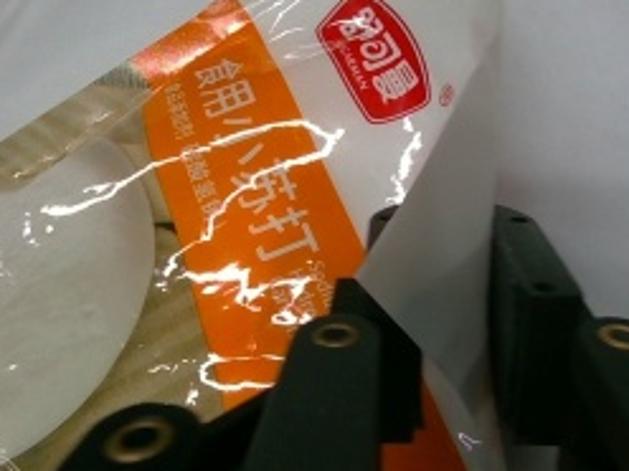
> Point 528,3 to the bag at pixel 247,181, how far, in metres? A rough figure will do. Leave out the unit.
0.09
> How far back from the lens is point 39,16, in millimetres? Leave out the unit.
241
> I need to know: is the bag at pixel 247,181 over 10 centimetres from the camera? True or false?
True.
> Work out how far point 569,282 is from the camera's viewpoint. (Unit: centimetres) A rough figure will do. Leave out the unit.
7
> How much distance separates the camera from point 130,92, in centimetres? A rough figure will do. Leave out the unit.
16
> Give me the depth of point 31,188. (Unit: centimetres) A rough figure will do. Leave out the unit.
15
